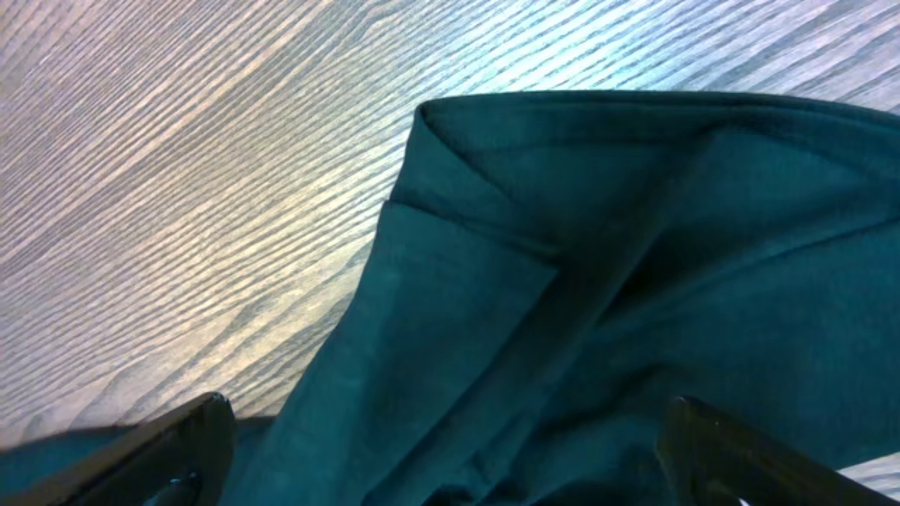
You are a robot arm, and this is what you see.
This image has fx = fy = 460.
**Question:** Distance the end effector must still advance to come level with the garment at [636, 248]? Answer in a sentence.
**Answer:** In the gripper's forward direction, the gap from the tips to the garment at [636, 248] measures 3 inches.

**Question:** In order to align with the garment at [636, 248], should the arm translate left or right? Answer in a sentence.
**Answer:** In the photo, the garment at [636, 248] is found to the right of the gripper.

